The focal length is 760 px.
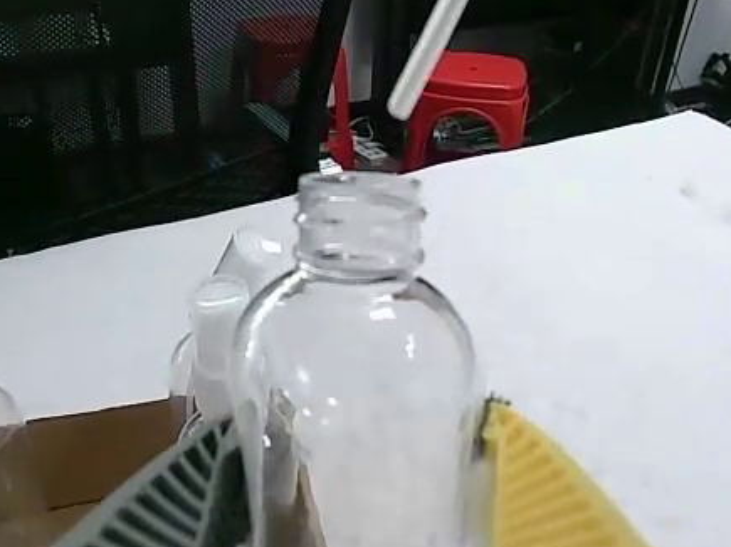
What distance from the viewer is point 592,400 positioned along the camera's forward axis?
0.418 meters

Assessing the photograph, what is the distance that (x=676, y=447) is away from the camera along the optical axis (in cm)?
39.0

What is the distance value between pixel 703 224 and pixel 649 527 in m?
0.294

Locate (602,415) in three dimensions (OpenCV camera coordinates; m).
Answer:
(0.124, 0.074, 0.408)

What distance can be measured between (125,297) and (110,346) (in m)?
0.045

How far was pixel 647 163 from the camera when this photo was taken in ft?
2.104

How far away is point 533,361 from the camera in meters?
0.440

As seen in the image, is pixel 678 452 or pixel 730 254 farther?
pixel 730 254

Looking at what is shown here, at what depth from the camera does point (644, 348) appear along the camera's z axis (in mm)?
454

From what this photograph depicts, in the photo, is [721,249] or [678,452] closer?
[678,452]

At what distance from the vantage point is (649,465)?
380mm

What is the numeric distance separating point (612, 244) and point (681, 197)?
3.91 inches

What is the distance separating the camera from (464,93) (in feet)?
6.034

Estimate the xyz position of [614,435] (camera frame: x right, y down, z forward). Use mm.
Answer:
(126, 82, 397)

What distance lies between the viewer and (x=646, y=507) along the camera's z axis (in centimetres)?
35.8

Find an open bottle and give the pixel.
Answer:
[352,366]
